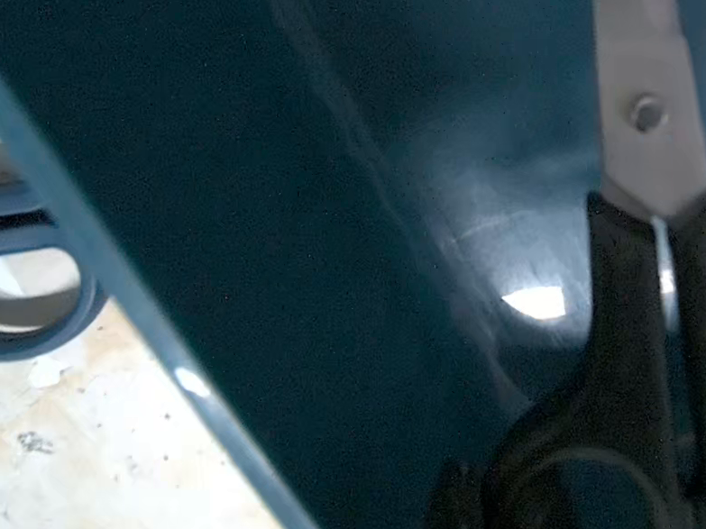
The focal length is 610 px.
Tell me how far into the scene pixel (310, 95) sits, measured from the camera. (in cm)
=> It's roughly 13.7 cm from the lens.
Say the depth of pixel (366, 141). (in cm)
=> 13.9 cm or so.
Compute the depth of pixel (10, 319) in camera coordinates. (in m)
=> It's about 0.188 m away.
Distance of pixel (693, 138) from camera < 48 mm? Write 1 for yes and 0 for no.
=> 0
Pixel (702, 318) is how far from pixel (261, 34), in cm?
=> Close to 10.1 cm.
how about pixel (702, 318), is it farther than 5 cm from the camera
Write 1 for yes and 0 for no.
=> 1
